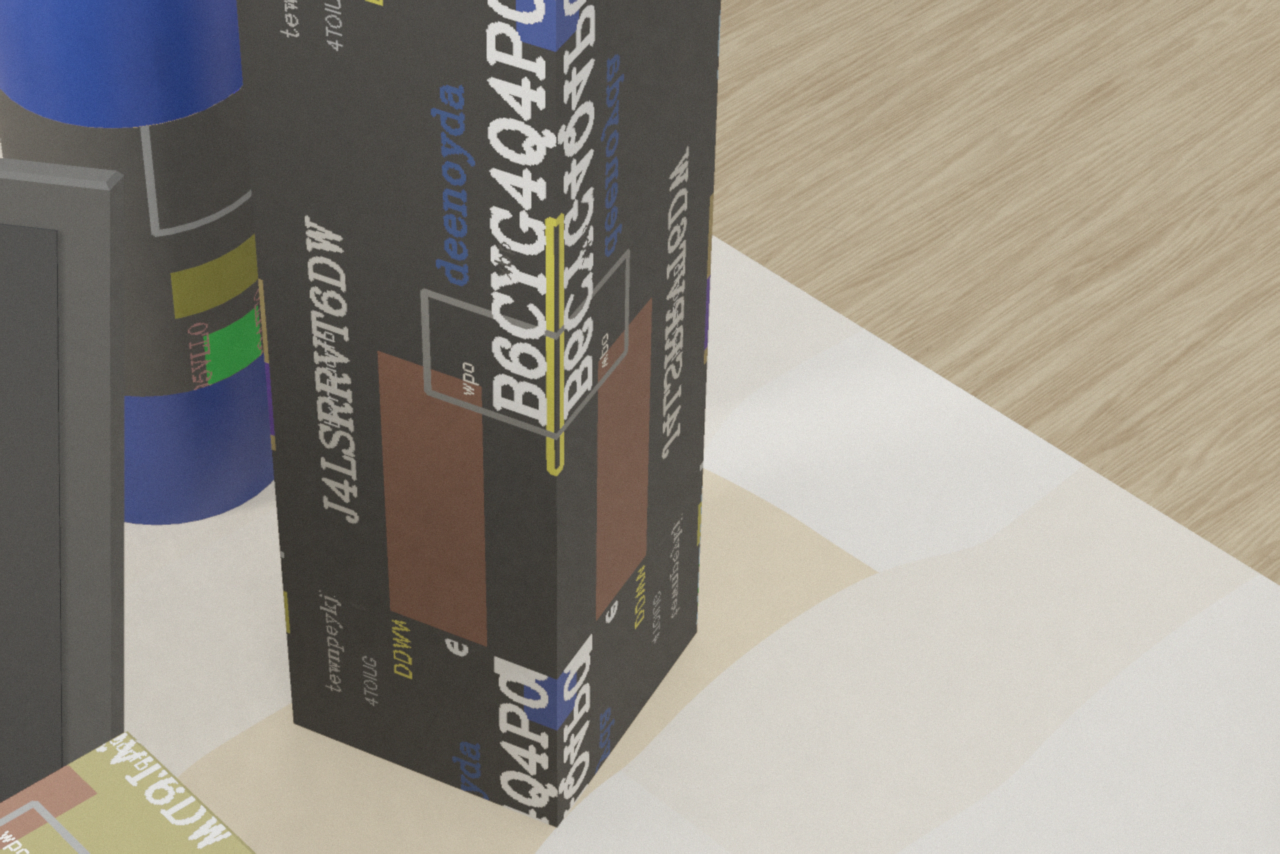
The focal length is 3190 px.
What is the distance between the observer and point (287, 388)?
64.1 cm

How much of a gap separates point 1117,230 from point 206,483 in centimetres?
154.4

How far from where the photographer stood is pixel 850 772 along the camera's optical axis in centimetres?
69.9

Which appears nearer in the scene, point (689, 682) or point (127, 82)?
point (127, 82)

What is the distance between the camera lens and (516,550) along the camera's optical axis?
2.091 feet

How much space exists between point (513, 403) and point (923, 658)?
0.156 m

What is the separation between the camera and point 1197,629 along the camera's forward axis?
0.735 m

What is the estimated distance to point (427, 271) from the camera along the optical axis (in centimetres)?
60.2

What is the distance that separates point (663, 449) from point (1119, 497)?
0.490 feet

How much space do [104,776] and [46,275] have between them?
0.506 feet

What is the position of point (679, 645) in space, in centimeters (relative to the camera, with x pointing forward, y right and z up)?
(72.2, 0.9, -4.9)

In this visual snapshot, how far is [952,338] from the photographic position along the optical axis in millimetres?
2131

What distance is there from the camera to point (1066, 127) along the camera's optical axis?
2319mm

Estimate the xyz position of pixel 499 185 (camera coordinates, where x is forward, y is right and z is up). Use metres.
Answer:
(0.580, -0.026, 0.044)

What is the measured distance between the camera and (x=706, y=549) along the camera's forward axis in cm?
75.3

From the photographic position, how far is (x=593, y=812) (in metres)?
0.689

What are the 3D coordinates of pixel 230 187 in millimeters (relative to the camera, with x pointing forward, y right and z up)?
(705, -91, 53)

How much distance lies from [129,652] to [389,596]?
0.089 m

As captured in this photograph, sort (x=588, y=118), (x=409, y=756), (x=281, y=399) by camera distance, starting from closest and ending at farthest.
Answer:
(x=588, y=118) < (x=281, y=399) < (x=409, y=756)

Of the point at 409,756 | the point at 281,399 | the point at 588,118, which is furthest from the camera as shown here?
the point at 409,756

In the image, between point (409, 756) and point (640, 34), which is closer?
point (640, 34)

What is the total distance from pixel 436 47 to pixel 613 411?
0.099 meters

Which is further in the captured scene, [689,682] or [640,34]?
[689,682]
